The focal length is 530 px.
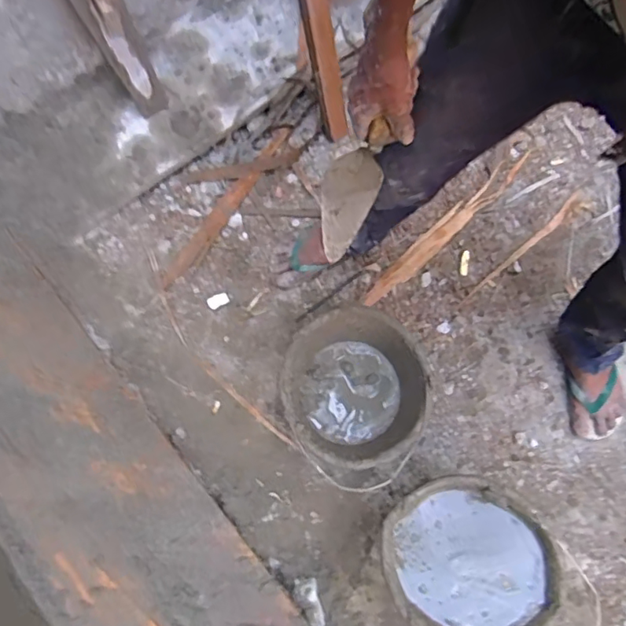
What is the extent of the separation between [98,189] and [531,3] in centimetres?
102.9

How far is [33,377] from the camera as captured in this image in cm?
111.6

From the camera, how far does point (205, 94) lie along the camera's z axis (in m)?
1.320

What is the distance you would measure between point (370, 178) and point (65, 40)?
87.3cm

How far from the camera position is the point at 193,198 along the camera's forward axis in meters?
1.304

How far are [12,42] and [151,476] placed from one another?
939 millimetres

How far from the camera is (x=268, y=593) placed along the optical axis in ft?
3.229

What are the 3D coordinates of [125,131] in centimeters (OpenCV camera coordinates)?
(-45.6, -44.1, 129.7)

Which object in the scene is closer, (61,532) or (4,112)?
(61,532)

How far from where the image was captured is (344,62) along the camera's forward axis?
4.561 ft

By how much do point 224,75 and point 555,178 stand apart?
858 mm

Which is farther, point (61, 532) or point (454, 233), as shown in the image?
point (454, 233)

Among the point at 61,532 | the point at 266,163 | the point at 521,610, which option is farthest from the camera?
the point at 266,163

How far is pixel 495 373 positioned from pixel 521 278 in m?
0.238

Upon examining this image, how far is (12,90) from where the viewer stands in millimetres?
1210

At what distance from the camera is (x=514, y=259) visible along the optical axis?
4.164ft

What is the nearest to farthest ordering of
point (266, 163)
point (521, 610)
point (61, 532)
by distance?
point (521, 610)
point (61, 532)
point (266, 163)

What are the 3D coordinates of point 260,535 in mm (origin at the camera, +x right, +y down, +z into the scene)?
(-108, 459, 1101)

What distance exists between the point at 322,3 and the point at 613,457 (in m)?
1.120

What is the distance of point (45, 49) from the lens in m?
1.172

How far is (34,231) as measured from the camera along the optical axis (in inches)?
48.18

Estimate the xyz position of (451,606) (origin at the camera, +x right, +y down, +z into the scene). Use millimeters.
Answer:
(242, 514, 934)

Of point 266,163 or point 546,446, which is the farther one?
point 266,163
